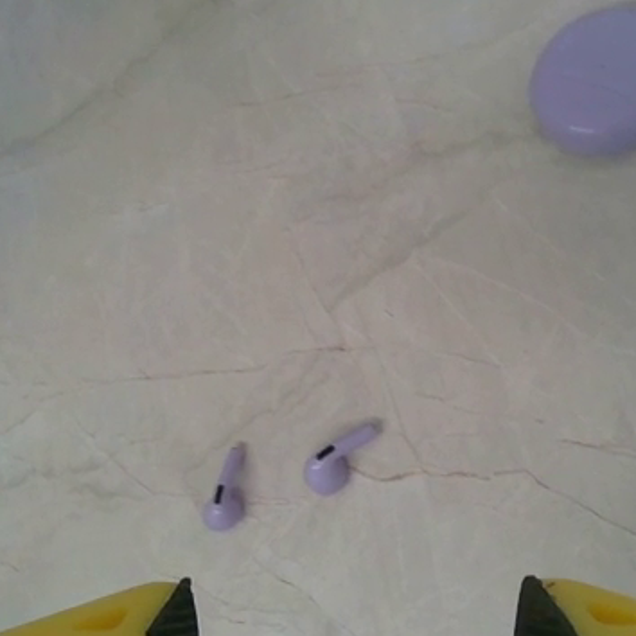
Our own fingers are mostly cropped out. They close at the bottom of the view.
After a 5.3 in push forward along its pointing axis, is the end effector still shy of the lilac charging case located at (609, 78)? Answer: Yep.
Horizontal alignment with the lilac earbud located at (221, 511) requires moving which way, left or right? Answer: Left.
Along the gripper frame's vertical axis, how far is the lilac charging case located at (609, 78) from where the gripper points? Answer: Up: 2.0 in.
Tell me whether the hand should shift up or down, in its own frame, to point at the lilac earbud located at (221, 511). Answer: Down.
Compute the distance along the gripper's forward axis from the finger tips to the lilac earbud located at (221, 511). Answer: 5.9 in.
